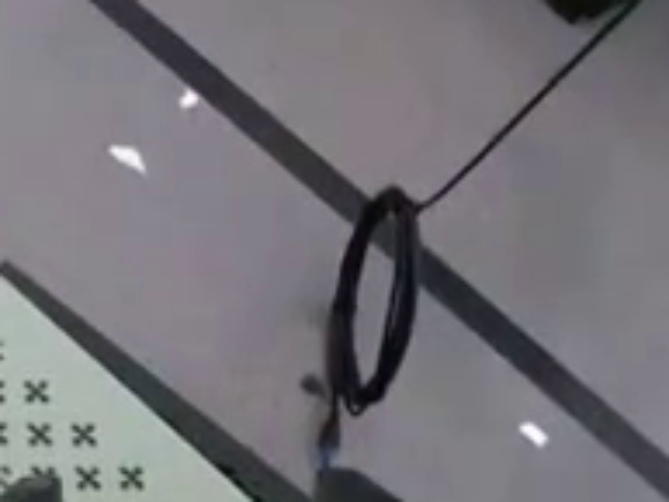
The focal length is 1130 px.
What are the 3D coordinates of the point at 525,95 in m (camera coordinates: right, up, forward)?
(0.322, 0.275, 2.162)

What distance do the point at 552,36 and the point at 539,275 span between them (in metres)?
0.586

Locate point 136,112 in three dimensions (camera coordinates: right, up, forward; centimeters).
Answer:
(-30.1, 21.0, 169.6)

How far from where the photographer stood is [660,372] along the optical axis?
1.938 metres

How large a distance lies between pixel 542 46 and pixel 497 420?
2.777 ft

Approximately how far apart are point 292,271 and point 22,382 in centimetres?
140.7

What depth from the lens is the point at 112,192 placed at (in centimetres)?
159.3

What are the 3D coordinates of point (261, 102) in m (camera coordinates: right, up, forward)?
(-0.123, 0.237, 1.835)

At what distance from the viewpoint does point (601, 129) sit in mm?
2212

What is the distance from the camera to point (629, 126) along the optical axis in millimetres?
2257

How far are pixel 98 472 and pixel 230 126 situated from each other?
1531mm

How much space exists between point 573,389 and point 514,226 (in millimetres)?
295

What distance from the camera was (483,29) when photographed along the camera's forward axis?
220.8 centimetres

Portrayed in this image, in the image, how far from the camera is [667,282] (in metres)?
2.066

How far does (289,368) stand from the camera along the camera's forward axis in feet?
5.182

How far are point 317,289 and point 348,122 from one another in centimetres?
35.0

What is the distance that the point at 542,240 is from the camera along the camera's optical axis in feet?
6.478

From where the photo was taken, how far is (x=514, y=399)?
1.753 m
